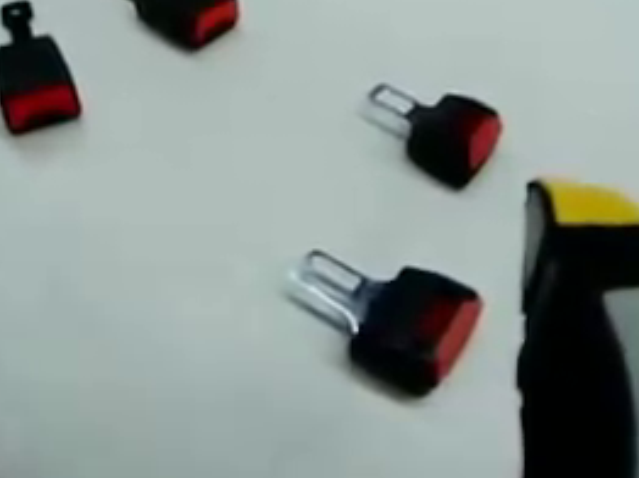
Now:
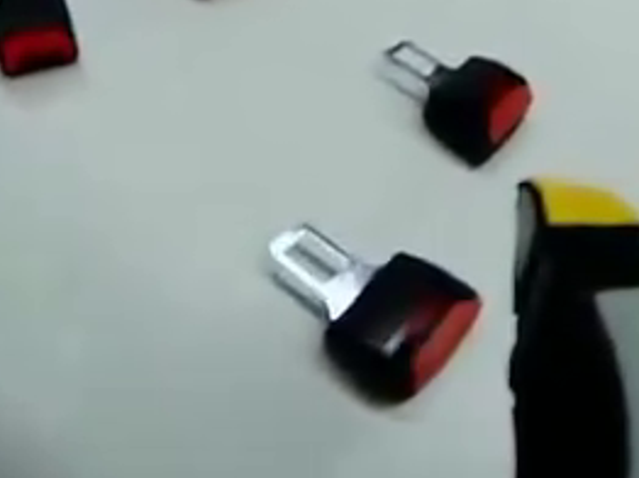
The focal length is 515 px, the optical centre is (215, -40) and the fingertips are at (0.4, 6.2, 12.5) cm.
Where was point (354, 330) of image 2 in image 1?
[375, 337]
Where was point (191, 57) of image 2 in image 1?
[185, 109]
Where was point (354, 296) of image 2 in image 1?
[368, 309]
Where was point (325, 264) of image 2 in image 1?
[339, 284]
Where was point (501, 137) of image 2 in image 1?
[478, 164]
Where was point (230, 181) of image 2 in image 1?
[238, 219]
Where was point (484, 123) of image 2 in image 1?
[464, 150]
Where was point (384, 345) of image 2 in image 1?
[404, 347]
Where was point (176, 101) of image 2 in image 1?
[179, 150]
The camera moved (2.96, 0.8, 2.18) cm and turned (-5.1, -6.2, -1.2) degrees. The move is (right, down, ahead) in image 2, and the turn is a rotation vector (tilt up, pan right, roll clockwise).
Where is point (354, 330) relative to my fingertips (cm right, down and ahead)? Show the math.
In image 1: (375, 337)
Lens distortion: too large to triangulate
Depth ≈ 14.0 cm
Right of the camera ≈ 4.8 cm
Down from the camera ≈ 12.9 cm
From the fingertips = (right, down, depth) − fingertips = (4.8, 12.9, 14.0) − (0.4, 6.2, 12.5) = (4.4, 6.7, 1.5) cm
Would the fingertips close on that exact spot? no
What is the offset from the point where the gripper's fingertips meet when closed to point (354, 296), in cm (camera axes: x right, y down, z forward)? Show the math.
In image 1: (368, 309)
Lens distortion: too large to triangulate
Depth ≈ 16.6 cm
Right of the camera ≈ 5.5 cm
Down from the camera ≈ 13.2 cm
From the fingertips = (right, down, depth) − fingertips = (5.5, 13.2, 16.6) − (0.4, 6.2, 12.5) = (5.1, 7.0, 4.1) cm
Would the fingertips close on that exact spot? no
